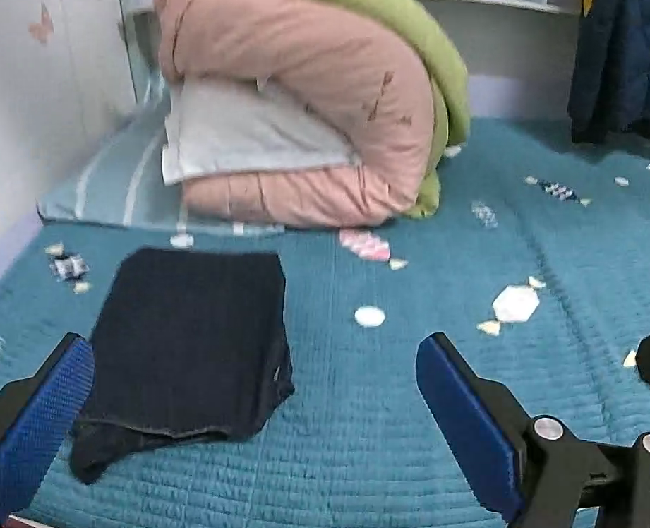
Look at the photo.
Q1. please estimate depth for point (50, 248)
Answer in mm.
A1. 683 millimetres, roughly.

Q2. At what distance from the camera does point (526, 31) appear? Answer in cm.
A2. Around 111.7 centimetres.

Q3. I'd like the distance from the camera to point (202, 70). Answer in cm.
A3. Maybe 71.2 centimetres.

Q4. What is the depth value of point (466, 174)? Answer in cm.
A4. Roughly 98.5 centimetres from the viewpoint.

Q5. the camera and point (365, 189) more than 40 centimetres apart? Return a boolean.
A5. true

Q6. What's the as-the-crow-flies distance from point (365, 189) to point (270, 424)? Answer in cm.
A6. approx 43.0 centimetres

